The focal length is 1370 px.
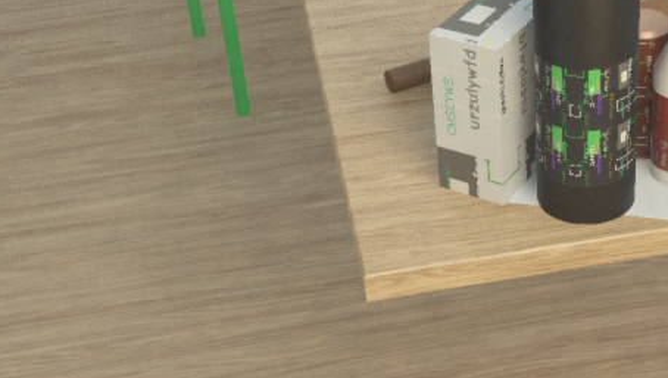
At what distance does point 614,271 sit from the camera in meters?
2.236

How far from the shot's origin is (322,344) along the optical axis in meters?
2.162

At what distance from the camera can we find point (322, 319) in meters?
2.214

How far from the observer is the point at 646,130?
4.076 ft

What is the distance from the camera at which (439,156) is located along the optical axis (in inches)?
48.93

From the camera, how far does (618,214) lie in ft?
3.911

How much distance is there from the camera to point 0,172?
269.0 cm

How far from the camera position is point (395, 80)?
55.00 inches

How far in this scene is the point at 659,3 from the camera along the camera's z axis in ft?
4.513
